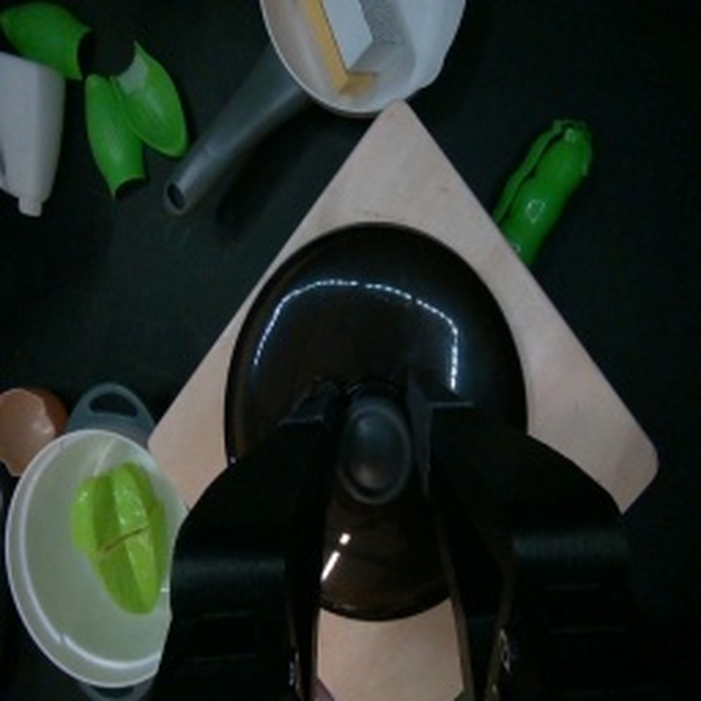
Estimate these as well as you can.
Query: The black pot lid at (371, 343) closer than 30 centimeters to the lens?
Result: Yes
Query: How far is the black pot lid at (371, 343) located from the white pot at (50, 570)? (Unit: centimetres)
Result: Approx. 25 centimeters
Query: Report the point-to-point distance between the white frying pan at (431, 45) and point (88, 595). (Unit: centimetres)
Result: Approx. 33 centimeters
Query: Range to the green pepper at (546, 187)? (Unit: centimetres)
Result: Approx. 24 centimeters
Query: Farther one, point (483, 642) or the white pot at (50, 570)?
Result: The white pot at (50, 570)
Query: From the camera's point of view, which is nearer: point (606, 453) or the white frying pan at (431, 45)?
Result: Point (606, 453)
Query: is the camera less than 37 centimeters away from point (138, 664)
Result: Yes
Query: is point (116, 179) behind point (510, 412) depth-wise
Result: Yes
